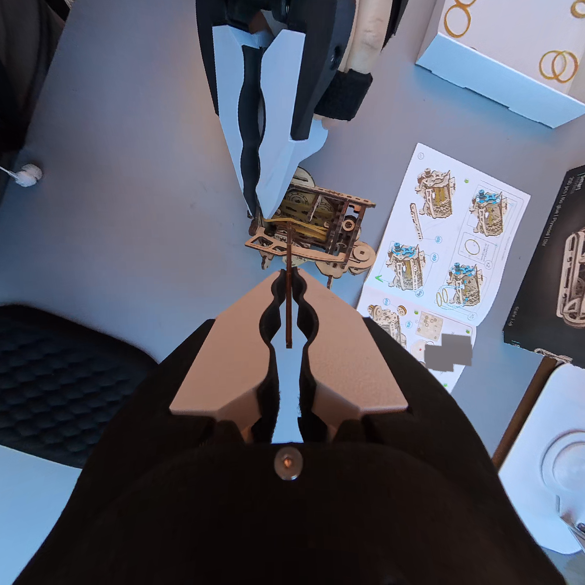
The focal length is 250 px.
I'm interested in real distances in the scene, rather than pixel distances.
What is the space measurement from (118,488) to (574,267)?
358mm

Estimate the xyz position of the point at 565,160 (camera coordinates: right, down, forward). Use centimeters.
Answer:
(29.8, -14.3, 26.7)

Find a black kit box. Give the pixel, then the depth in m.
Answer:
(554, 269), 0.249 m

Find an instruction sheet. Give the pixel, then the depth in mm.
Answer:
(443, 246), 262 mm

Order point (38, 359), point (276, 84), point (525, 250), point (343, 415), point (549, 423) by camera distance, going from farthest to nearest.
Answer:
point (549, 423) → point (525, 250) → point (38, 359) → point (276, 84) → point (343, 415)

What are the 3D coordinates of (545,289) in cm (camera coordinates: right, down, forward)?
(25.8, -0.3, 25.0)

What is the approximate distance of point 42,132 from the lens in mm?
218

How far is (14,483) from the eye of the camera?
248 mm

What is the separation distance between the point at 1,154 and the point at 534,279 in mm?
522

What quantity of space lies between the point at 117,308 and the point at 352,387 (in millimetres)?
254

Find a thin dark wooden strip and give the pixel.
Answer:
(288, 303)

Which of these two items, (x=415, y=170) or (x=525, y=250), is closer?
(x=415, y=170)

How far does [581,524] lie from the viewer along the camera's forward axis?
297 millimetres

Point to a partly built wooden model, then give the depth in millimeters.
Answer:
(332,221), 181 millimeters

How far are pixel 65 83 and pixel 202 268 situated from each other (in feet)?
0.64

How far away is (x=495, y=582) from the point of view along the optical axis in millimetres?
37

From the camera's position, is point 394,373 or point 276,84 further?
point 276,84

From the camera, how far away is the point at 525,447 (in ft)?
0.97

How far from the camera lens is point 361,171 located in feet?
0.82

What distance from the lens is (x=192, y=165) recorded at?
0.765 feet

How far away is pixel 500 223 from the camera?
26.7cm
